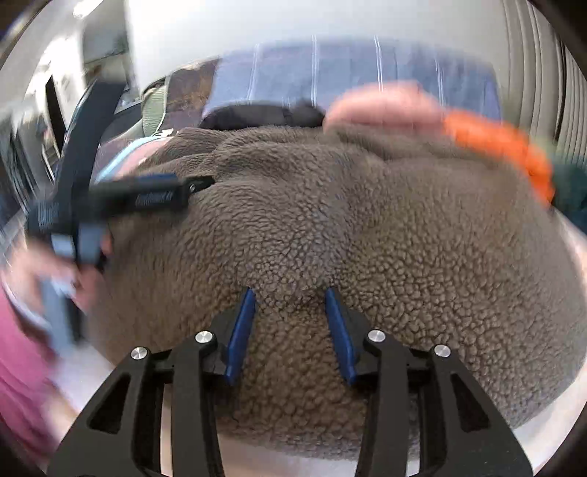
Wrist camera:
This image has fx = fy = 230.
Tell me which of point (278,159) and point (412,312) is more distant from the lens.
(A) point (278,159)
(B) point (412,312)
Answer: (A)
Between point (228,316) and point (372,366), which is further from where the shot was taken?
(A) point (372,366)
(B) point (228,316)
Answer: (B)
how far is point (416,337) from point (412,312) in real life
(A) 4.4 cm
(B) 2.4 cm
(C) 1.3 cm
Answer: (C)
Find the distance between point (406,260) and the camera.
(A) 22.7 cm
(B) 11.3 cm
(C) 16.0 cm
(D) 32.1 cm
Answer: (B)
I'd like the distance from the camera to point (321,279).
(A) 18.1 cm
(B) 27.5 cm
(C) 11.9 cm
(D) 7.8 cm
Answer: (C)
